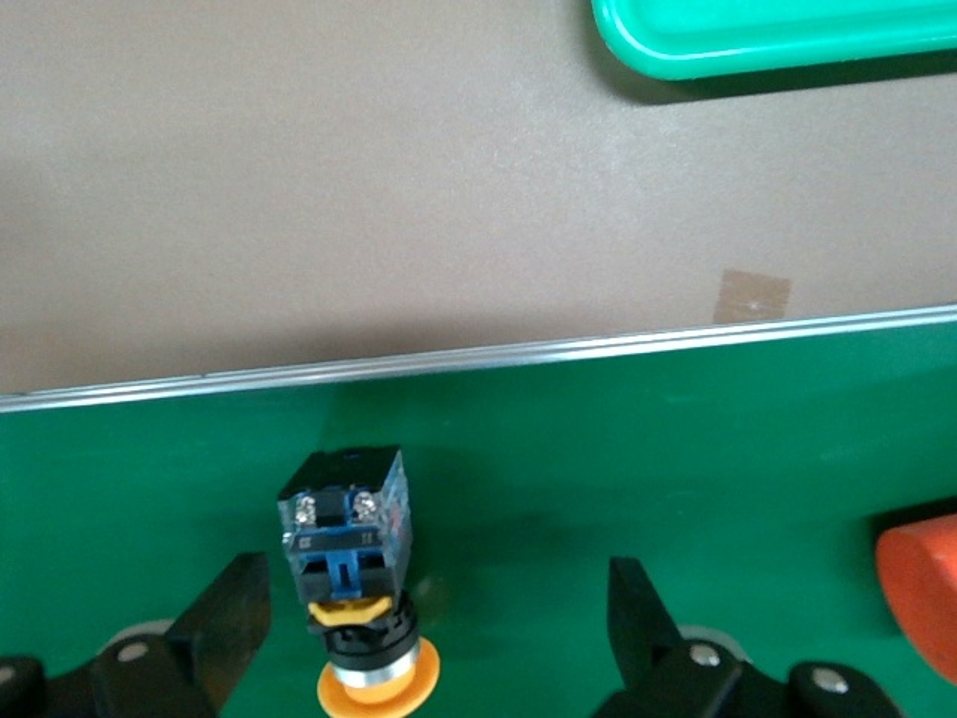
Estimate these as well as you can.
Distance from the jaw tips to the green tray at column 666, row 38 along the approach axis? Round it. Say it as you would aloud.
Seven centimetres.
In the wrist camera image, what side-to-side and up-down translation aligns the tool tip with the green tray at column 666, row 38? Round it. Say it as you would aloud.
Right eight centimetres and up seventeen centimetres.
